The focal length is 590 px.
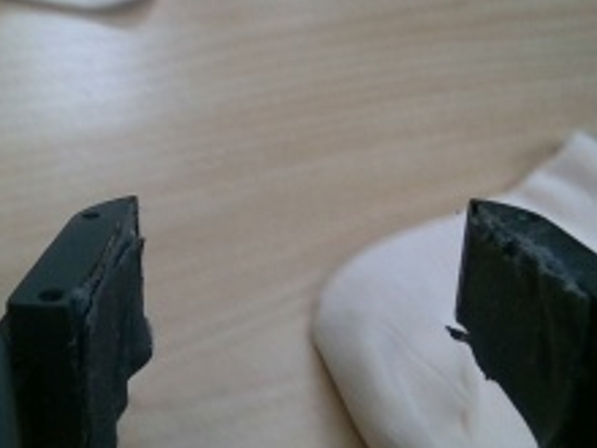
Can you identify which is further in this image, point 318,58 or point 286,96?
point 318,58

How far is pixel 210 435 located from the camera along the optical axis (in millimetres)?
123

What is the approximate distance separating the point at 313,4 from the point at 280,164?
0.102 metres

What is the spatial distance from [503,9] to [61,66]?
210 mm

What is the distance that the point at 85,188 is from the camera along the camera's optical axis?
156mm

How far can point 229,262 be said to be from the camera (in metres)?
0.154

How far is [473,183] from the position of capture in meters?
0.200

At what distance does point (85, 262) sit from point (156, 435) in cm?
5.9

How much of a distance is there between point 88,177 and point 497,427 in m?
0.123

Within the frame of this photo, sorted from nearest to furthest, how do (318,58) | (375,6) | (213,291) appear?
(213,291) < (318,58) < (375,6)

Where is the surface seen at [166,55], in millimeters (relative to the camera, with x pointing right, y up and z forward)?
(-46, 59, 203)

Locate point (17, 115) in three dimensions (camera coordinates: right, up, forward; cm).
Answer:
(-8.3, 3.2, 16.7)

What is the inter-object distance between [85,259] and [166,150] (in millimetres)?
102

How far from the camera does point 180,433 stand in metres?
0.122

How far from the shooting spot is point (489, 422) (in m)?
0.144

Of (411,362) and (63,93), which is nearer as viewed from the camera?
(411,362)

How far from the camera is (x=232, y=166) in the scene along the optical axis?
0.176m

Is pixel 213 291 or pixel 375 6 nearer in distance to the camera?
pixel 213 291

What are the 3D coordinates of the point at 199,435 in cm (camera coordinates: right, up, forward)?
(-2.1, -4.5, 12.2)

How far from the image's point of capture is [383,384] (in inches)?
5.53

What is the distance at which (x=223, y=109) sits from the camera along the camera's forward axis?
0.192 metres

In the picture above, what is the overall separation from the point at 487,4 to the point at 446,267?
176 mm

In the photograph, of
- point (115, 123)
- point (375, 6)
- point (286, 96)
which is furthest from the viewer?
point (375, 6)
